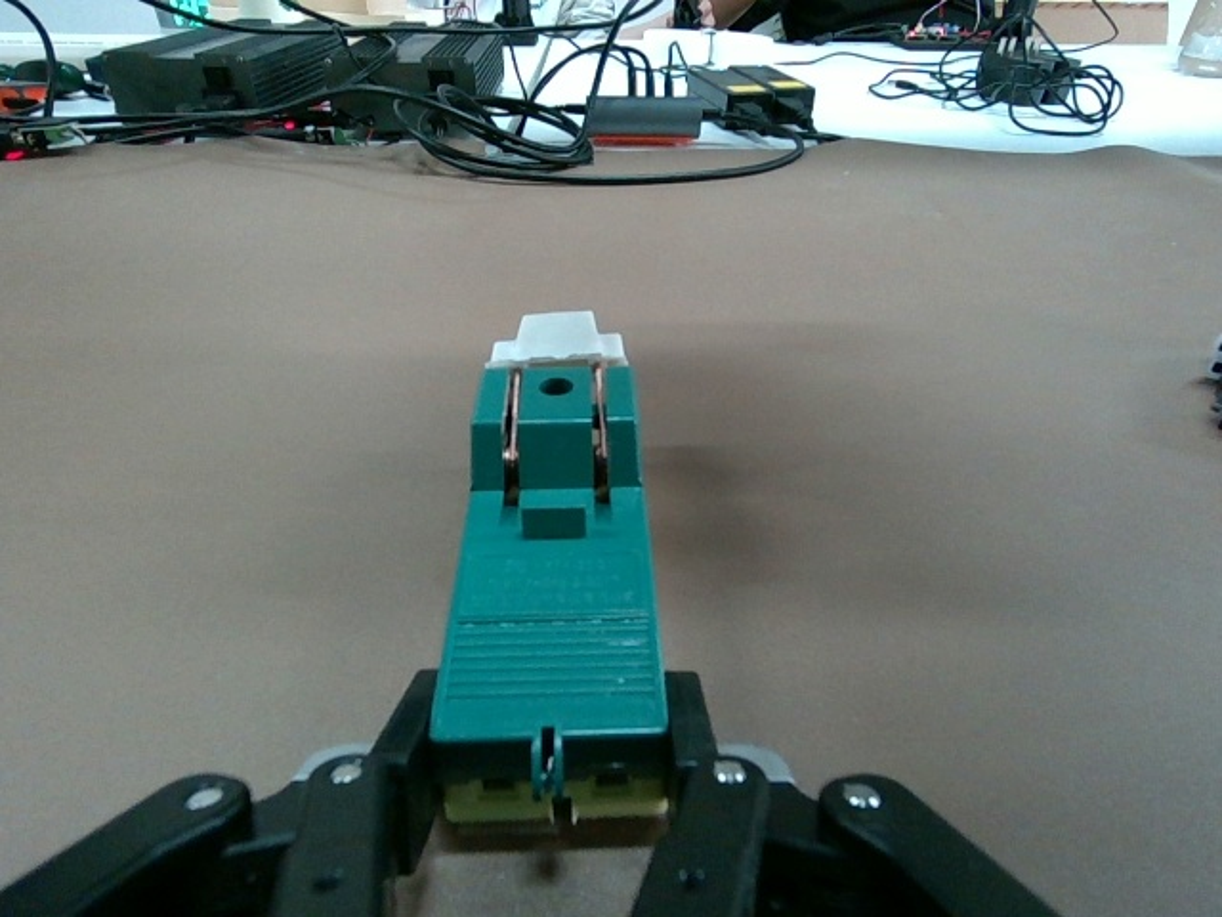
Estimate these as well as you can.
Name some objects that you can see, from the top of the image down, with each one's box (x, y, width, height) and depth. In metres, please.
black power supply box: [101, 25, 241, 90], 0.587 m
black power supply box: [327, 29, 177, 107], 0.579 m
black power adapter: [976, 36, 103, 71], 0.709 m
black cable: [393, 86, 199, 84], 0.481 m
black power adapter: [586, 97, 117, 48], 0.596 m
black cable: [416, 118, 390, 69], 0.494 m

